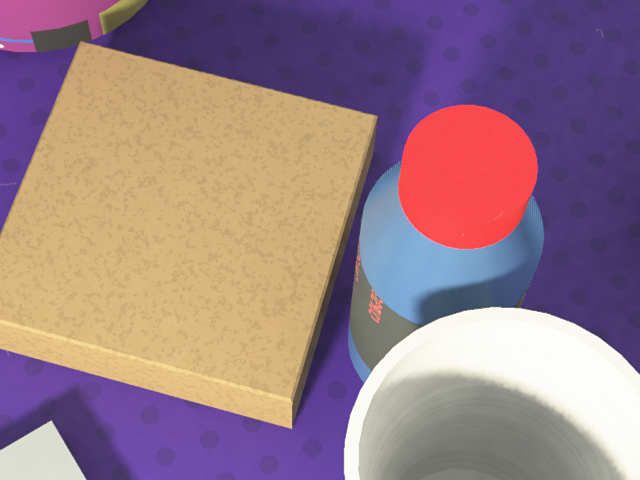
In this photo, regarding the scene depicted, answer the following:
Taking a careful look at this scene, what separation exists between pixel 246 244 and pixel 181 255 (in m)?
0.02

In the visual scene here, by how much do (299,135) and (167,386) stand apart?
83mm

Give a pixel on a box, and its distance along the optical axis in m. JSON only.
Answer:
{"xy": [182, 232], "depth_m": 0.388}

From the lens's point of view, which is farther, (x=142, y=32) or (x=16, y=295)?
(x=142, y=32)

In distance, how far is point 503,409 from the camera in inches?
13.66

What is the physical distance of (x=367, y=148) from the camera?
0.40 meters

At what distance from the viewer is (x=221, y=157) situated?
398mm

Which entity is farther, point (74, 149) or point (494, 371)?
point (74, 149)

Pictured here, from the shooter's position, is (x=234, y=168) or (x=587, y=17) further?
(x=587, y=17)

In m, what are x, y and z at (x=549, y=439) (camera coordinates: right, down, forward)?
(0.058, 0.051, 0.347)

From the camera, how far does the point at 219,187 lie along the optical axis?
1.293 feet

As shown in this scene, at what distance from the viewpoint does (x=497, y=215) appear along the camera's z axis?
297 mm

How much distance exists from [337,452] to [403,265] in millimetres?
89

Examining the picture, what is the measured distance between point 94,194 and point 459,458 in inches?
5.03

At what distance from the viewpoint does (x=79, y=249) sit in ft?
1.26

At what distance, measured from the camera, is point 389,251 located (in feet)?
1.05

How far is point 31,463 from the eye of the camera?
37.5 centimetres

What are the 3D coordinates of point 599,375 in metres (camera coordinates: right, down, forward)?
(0.064, 0.031, 0.311)
